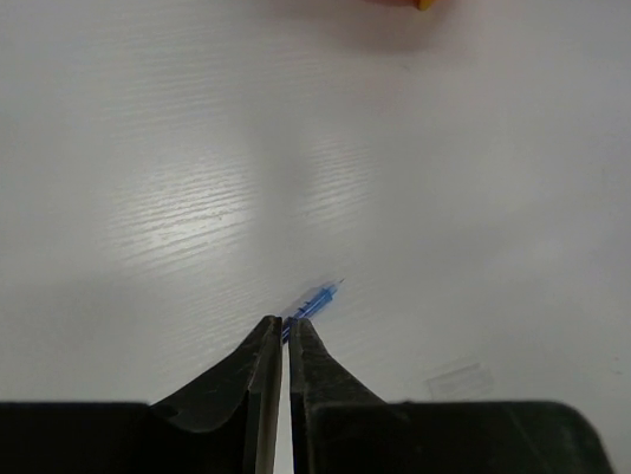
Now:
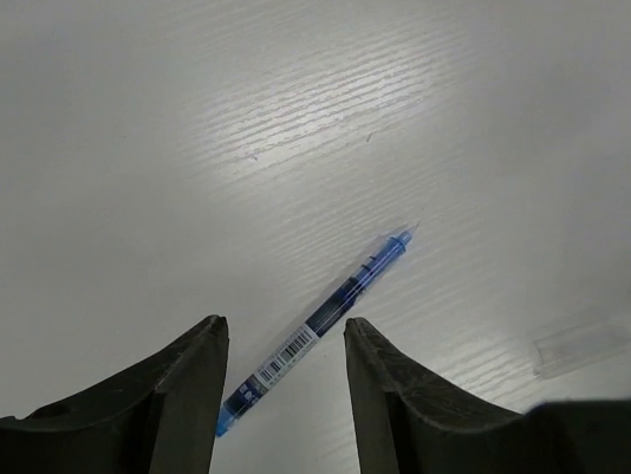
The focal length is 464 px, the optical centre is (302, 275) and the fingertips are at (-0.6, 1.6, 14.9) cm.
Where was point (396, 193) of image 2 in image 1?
[325, 256]
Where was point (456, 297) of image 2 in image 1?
[368, 341]
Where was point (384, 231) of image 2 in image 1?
[316, 284]
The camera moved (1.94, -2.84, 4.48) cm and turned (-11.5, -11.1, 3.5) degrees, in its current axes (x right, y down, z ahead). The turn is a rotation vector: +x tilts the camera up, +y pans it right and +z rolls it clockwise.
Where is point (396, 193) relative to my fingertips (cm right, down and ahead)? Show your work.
In image 1: (325, 256)
Lens distortion: small
With the camera's turn undone = (325, 256) rotated by (11.5, 11.1, -3.5) degrees = (415, 154)
Parallax in y = 154 - 193 = -39 px
Pixels from centre = 154 - 275 = -121 px
Depth = (focal length * move down - pixels from centre * move ahead) / parallax = (464 * (-2.84) - (-121) * 4.48) / (-39) = (-1317.76 - (-542.08)) / (-39) = -775.68 / (-39) = 19.9 cm
Right of the camera = (x - centre x) * depth / focal length = (396 - 302) * 19.9 / 464 = 4.0 cm
Down from the camera = (y - centre y) * depth / focal length = (193 - 275) * 19.9 / 464 = -3.5 cm
From the fingertips = (right, down, depth) - fingertips = (4.0, -3.5, 19.9) - (-0.6, 1.6, 14.9) = (4.6, -5.1, 5.0) cm
Between the fingers? no
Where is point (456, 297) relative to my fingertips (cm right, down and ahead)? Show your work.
In image 1: (368, 341)
Lens distortion: small
With the camera's turn undone = (368, 341) rotated by (11.5, 11.1, -3.5) degrees = (464, 241)
Parallax in y = 241 - 297 = -56 px
Pixels from centre = 241 - 275 = -34 px
Depth = (focal length * move down - pixels from centre * move ahead) / parallax = (464 * (-2.84) - (-34) * 4.48) / (-56) = (-1317.76 - (-152.32)) / (-56) = -1165.44 / (-56) = 20.8 cm
Right of the camera = (x - centre x) * depth / focal length = (456 - 302) * 20.8 / 464 = 6.9 cm
Down from the camera = (y - centre y) * depth / focal length = (297 - 275) * 20.8 / 464 = 1.0 cm
From the fingertips = (right, down, depth) - fingertips = (6.9, 1.0, 20.8) - (-0.6, 1.6, 14.9) = (7.5, -0.6, 5.9) cm
Between the fingers? no
